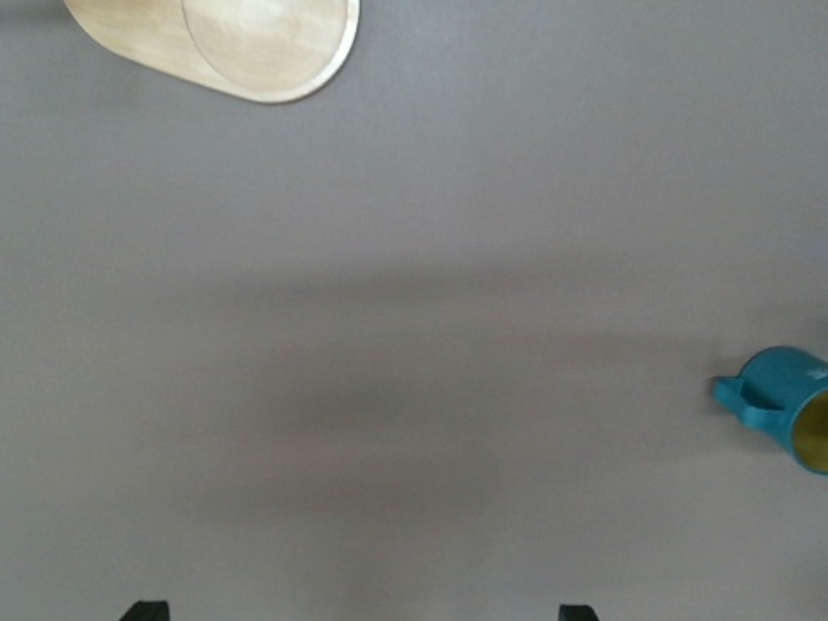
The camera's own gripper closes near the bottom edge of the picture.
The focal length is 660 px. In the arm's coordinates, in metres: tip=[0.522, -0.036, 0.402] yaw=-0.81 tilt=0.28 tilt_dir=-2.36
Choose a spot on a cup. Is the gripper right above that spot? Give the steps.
Cup: at (800, 408)
Where the gripper would land: (391, 262)
Error right in the image ~ 0.307 m
Error up in the image ~ -0.096 m
Image right, in the arm's axes = (cos(yaw), sin(yaw)) = (cos(-0.81), sin(-0.81)) = (0.689, -0.724)
Image up, in the arm's axes = (-sin(yaw), cos(yaw)) = (0.724, 0.689)
Move = error right * image right + error up * image up = 0.307 * (0.689, -0.724) + (-0.096) * (0.724, 0.689) = (0.142, -0.288) m
Goal = tip + move = (0.522, -0.036) + (0.142, -0.288) = (0.664, -0.324) m
Length of the move = sqrt(0.142**2 + (-0.288)**2) = 0.321 m
Lined up (within 0.02 m)? 0.321 >= 0.02, so no
